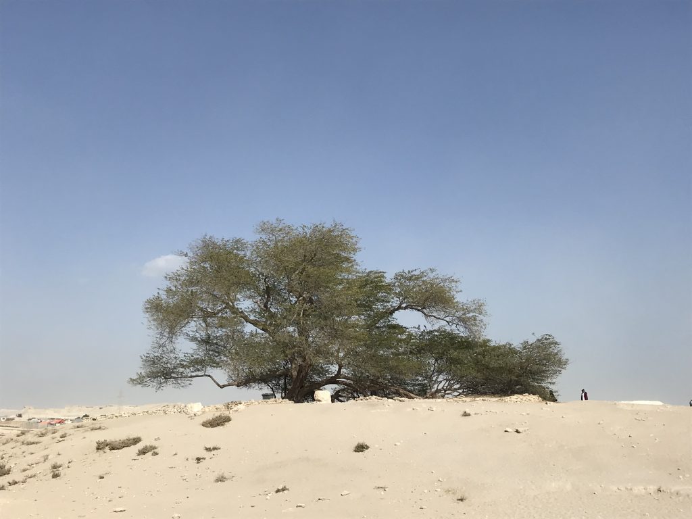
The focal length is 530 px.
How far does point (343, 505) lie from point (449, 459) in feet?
11.8

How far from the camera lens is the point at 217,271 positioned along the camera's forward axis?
27.6 meters

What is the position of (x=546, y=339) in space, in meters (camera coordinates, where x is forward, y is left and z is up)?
(29.23, -10.97, -4.38)

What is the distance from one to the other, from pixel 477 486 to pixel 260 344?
15.7 metres

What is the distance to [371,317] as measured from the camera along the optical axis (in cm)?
3000

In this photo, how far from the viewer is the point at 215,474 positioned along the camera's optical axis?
13.6 m

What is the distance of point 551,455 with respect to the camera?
12.6 metres

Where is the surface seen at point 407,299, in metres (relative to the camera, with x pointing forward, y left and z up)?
(30.94, -3.58, -2.33)

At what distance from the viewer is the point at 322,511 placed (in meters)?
10.2

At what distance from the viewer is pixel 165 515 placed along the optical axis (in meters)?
10.7

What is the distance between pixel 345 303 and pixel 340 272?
258 centimetres

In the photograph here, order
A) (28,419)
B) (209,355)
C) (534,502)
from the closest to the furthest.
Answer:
(534,502) → (209,355) → (28,419)

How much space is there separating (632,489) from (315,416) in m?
9.81

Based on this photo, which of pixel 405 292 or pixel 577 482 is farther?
pixel 405 292

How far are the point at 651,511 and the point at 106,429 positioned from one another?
58.3 feet

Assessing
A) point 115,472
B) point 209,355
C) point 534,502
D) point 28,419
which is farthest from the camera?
point 28,419

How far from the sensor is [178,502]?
11484 millimetres

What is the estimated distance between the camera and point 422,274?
3097cm

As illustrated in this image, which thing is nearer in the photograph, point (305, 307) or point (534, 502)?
point (534, 502)

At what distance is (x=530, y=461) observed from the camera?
12.4 metres

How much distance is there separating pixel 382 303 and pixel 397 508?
69.1ft

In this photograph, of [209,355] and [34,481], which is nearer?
[34,481]

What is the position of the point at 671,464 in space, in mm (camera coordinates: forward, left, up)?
(11555, -7039, -4437)
